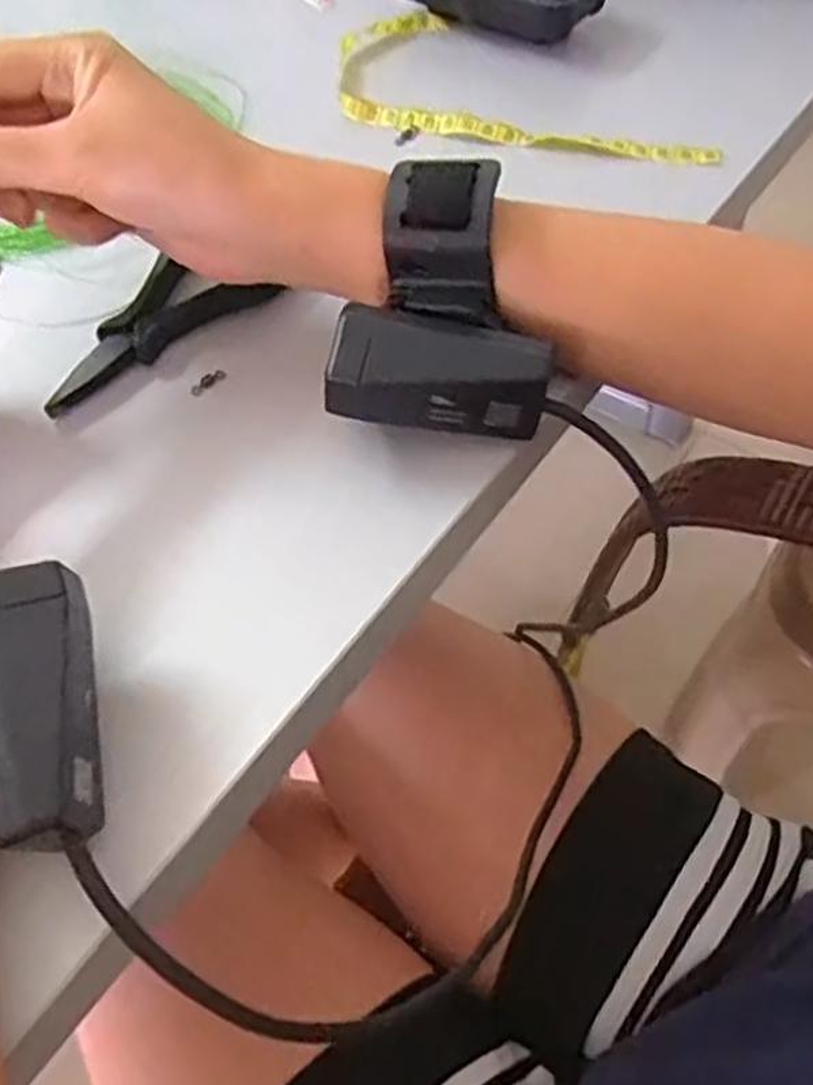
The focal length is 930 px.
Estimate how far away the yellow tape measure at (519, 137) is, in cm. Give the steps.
Opposite edges: (336, 95), (722, 152)
True span ≈ 18.3 cm
Span in the image = sqrt((722 - 336)^2 + (152 - 95)^2) = 390 px
Distance from the camera = focal length * true span / span in the image = 930 * 18.3 / 390 = 43.6 cm
